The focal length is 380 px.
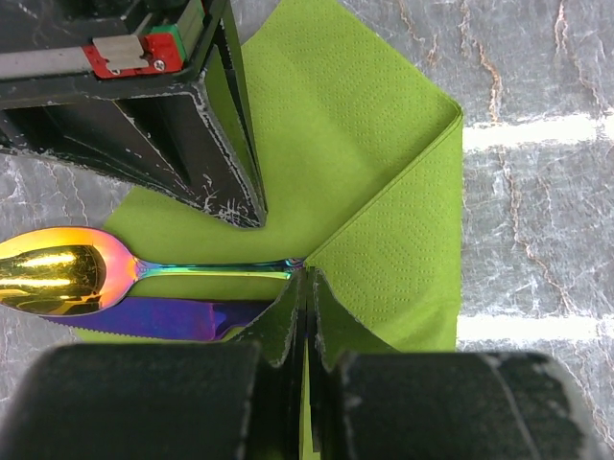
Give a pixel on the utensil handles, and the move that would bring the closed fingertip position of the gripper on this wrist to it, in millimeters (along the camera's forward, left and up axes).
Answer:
(230, 270), offset (21, 35, 1)

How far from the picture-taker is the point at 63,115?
4.22 inches

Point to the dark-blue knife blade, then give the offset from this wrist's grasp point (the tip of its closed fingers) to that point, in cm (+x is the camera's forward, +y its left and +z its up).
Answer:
(164, 319), offset (2.6, 6.8, -2.3)

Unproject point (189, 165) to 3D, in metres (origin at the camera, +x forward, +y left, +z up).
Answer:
(0.122, 0.040, 0.021)

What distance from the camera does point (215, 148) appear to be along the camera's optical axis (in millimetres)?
112

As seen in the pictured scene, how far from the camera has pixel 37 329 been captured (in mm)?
198

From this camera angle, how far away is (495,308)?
0.153 m

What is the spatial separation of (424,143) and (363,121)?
0.027 metres

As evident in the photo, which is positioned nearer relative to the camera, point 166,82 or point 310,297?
point 166,82

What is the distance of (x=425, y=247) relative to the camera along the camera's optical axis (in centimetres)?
14.9

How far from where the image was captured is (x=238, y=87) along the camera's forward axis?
0.429ft

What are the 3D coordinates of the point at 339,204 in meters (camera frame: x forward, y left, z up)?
(0.161, -0.011, 0.011)

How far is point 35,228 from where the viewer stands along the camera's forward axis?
0.195 m

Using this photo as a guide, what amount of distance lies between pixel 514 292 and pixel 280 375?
0.451 feet

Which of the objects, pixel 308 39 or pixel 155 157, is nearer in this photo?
pixel 155 157

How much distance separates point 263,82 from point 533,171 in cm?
11.9

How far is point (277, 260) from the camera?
0.166 metres

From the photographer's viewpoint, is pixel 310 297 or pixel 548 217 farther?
pixel 548 217

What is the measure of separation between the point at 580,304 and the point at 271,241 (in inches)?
5.04
